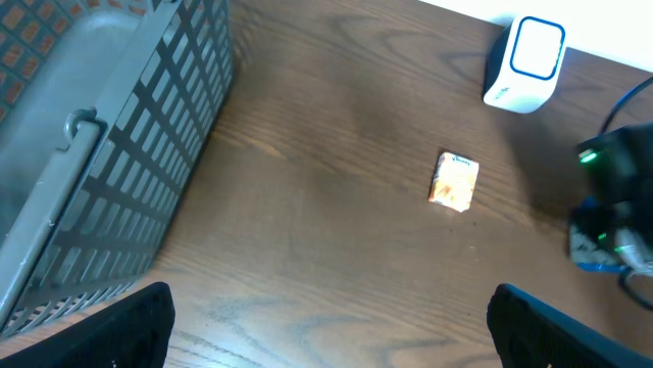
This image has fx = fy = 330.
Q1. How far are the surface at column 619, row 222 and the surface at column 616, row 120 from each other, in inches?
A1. 15.2 inches

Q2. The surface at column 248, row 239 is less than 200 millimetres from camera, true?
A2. no

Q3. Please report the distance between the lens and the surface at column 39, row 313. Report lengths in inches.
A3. 8.3 inches

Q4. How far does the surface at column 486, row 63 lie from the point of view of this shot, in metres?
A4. 0.561 metres

